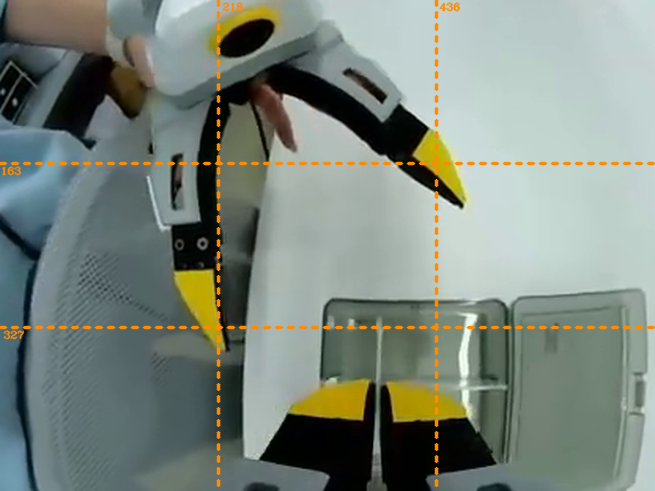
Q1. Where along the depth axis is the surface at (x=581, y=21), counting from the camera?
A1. ~27.0 cm.

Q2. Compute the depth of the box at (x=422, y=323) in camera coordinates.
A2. ~23.1 cm.

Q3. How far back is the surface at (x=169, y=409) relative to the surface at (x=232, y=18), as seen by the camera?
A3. ~17.5 cm.

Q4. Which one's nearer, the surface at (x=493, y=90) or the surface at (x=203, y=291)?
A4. The surface at (x=203, y=291).

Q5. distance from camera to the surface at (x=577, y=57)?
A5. ~25.8 cm.

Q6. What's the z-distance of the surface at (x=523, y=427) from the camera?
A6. ~16.7 cm.

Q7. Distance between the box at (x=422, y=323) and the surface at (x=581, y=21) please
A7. ~44.7 cm.

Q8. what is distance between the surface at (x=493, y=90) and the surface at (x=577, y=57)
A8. ~13.9 cm.

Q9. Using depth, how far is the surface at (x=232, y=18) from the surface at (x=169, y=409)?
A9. ~31.1 cm.

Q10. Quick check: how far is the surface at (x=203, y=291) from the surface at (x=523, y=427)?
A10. ~20.9 cm.

